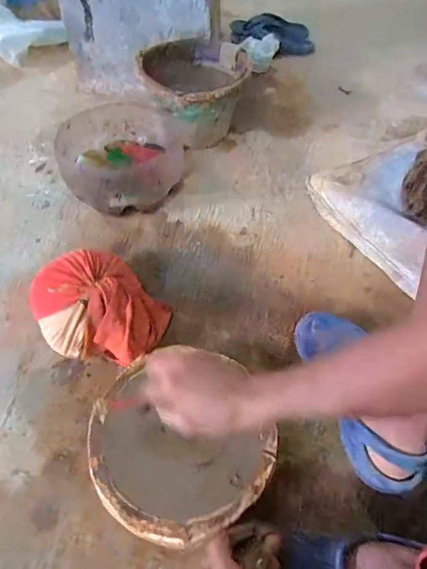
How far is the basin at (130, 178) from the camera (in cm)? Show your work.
Opposite edges: (55, 159), (184, 159)
True span ≈ 26.9 cm
Apparent span = 184 − 55 = 129 px
Focal length ≈ 410 px
Depth = focal length × true span ÷ apparent span = 410 × 26.9 ÷ 129 = 85.5 cm
